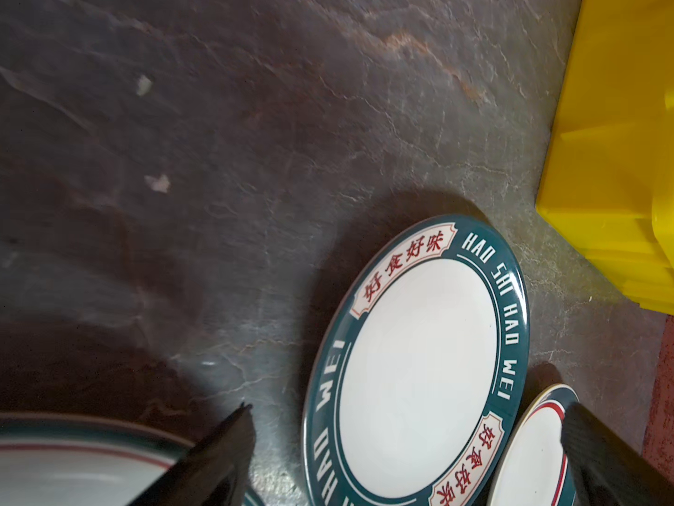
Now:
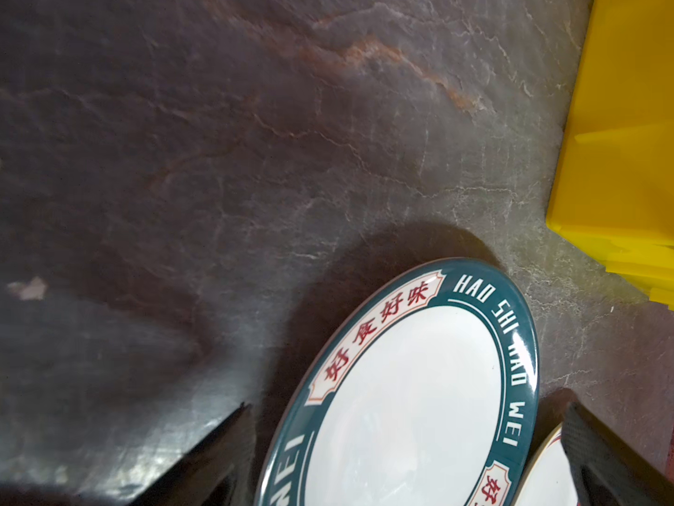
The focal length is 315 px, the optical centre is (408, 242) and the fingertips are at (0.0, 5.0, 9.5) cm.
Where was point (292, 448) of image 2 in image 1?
[336, 348]
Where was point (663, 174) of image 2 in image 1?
[632, 162]
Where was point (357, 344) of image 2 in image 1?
[388, 274]
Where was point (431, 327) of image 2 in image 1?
[442, 276]
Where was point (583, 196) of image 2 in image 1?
[567, 183]
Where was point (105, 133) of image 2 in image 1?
[219, 73]
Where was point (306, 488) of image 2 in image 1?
[342, 389]
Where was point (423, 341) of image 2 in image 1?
[435, 288]
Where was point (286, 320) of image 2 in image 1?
[332, 248]
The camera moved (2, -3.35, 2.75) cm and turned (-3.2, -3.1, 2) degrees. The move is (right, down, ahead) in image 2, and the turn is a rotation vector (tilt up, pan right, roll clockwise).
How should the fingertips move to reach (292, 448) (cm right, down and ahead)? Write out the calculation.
In image 1: (336, 348)
Lens distortion: small
Corrected for the turn = (336, 348) rotated by (3.2, 3.1, -2) degrees = (358, 330)
Disparity in y = 330 − 448 = -118 px
Pixels from centre = 330 − 242 = 88 px
Depth = (focal length × move down − pixels from centre × move ahead) / disparity = (315 × (-3.35) − 88 × 2.75) / (-118) = (-1055.25 − 242) / (-118) = -1297.25 / (-118) = 11.0 cm
Right of the camera ≈ -4.1 cm
Down from the camera ≈ 6.7 cm
Offset = (right, down, depth) − fingertips = (-4.1, 6.7, 11.0) − (0.0, 5.0, 9.5) = (-4.1, 1.7, 1.5) cm
Is that point where the fingertips would close? no
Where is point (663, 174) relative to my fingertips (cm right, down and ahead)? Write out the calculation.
In image 1: (632, 162)
Lens distortion: small
Corrected for the turn = (632, 162) rotated by (3.2, 3.1, -2) degrees = (659, 131)
Disparity in y = 131 − 174 = -43 px
Pixels from centre = 131 − 242 = -111 px
Depth = (focal length × move down − pixels from centre × move ahead) / disparity = (315 × (-3.35) − (-111) × 2.75) / (-43) = (-1055.25 − (-305.25)) / (-43) = -750 / (-43) = 17.4 cm
Right of the camera ≈ 14.1 cm
Down from the camera ≈ -3.6 cm
Offset = (right, down, depth) − fingertips = (14.1, -3.6, 17.4) − (0.0, 5.0, 9.5) = (14.1, -8.6, 7.9) cm
Is that point where the fingertips would close? no
